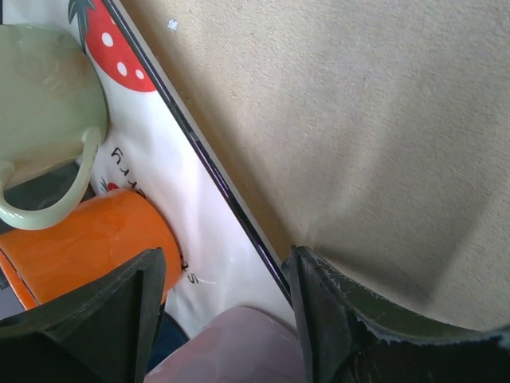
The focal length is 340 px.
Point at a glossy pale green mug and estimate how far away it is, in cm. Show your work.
Pixel: (5, 107)
Edges: (5, 25), (5, 221)
Span in the image = 221 - 25 = 196 px
True span: about 10.1 cm
Distance from the camera = focal length * true span / span in the image = 340 * 10.1 / 196 = 17.5 cm
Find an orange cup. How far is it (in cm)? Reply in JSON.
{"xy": [53, 258], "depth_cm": 18.0}
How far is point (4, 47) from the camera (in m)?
0.17
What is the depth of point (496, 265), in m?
0.10
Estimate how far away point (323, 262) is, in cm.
11.7
